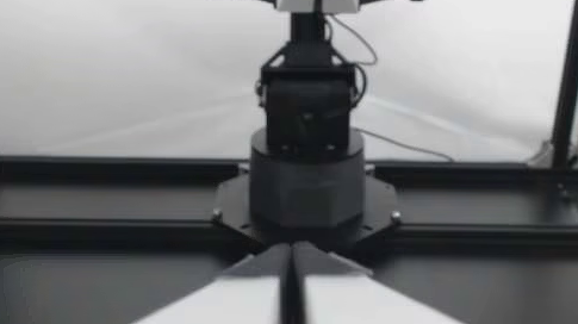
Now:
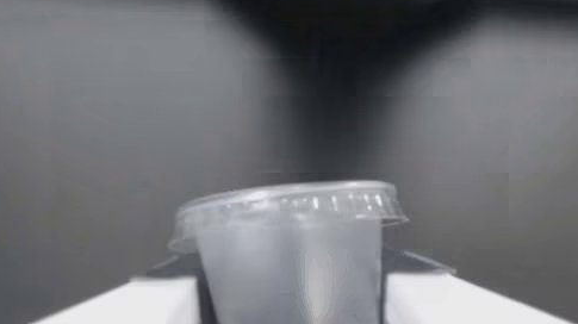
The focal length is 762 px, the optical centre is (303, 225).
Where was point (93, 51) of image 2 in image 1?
[141, 295]
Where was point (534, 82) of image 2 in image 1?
[430, 291]
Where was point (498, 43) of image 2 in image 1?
[407, 266]
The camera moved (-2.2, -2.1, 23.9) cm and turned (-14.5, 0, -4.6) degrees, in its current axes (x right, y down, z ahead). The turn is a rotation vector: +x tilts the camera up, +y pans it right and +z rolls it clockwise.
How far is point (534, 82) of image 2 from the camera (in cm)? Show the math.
Match in image 1: (430, 291)
Lens distortion: small
Corrected for the turn = (430, 291) rotated by (14.5, 0, 4.6) degrees = (433, 107)
Parallax in x = 433 - 534 = -101 px
Pixels from centre = 433 - 303 = 130 px
Depth = (focal length * move right - pixels from centre * move ahead) / parallax = (762 * (-2.2) - 130 * 23.9) / (-101) = (-1676.4 - 3107) / (-101) = -4783.4 / (-101) = 47.4 cm
